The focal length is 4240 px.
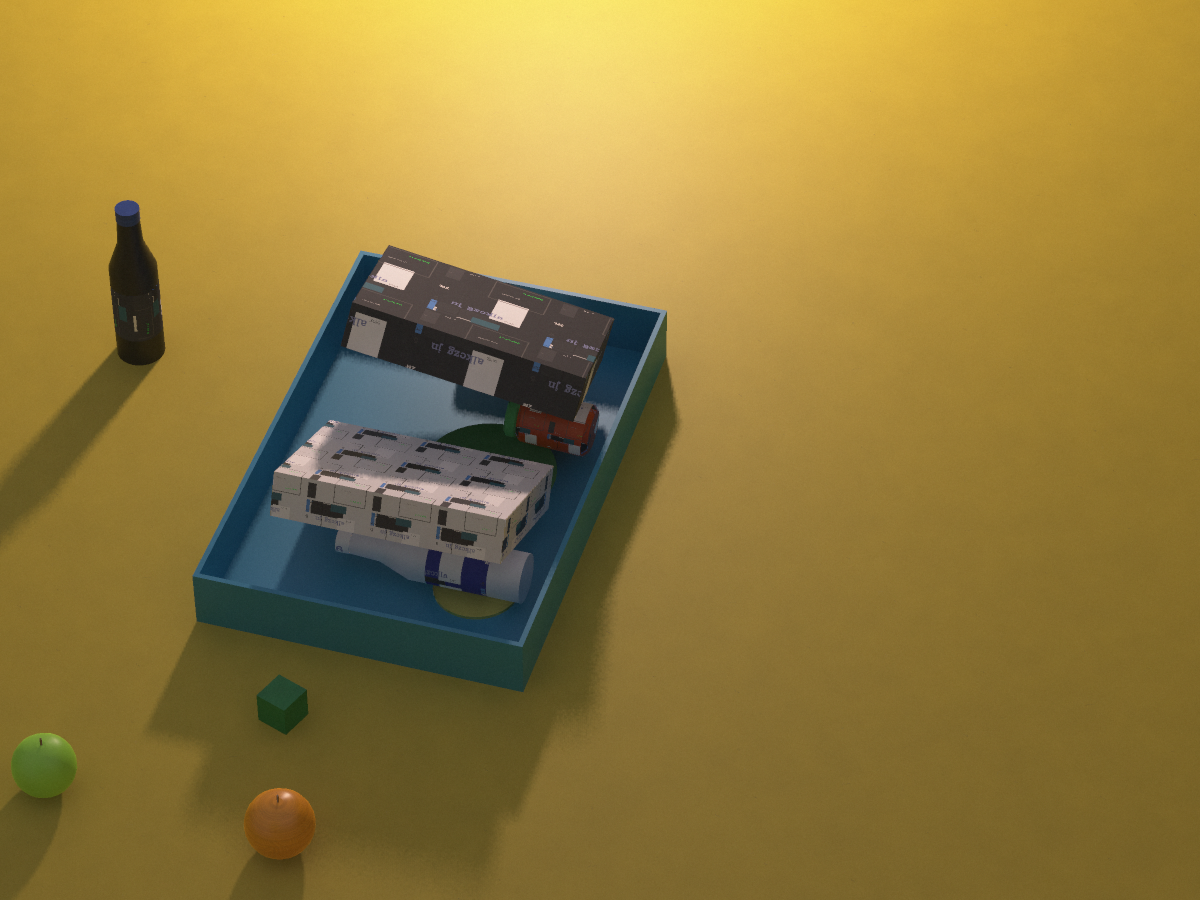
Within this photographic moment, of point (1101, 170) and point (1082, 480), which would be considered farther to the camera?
point (1101, 170)

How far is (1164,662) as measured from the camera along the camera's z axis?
192.97 inches

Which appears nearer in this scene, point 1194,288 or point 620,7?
point 1194,288

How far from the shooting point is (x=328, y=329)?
5223mm

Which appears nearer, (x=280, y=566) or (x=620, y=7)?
(x=280, y=566)

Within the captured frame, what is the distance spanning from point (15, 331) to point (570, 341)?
2.414ft

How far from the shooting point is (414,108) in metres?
5.640

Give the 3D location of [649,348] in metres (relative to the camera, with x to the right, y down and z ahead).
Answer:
(0.061, -0.124, 5.183)

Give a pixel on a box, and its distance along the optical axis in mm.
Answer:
(478, 332), 5040 mm

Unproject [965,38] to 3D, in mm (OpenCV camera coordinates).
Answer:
(496, -558, 5748)

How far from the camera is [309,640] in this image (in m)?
4.916

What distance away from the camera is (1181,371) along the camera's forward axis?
17.266 feet

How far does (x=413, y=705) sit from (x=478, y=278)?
0.604 metres

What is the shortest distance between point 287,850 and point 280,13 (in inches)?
60.79

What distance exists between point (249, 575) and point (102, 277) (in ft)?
1.904

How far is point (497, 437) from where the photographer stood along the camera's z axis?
202.93 inches

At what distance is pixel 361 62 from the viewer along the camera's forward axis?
571.1cm

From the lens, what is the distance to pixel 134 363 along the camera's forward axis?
207.52 inches
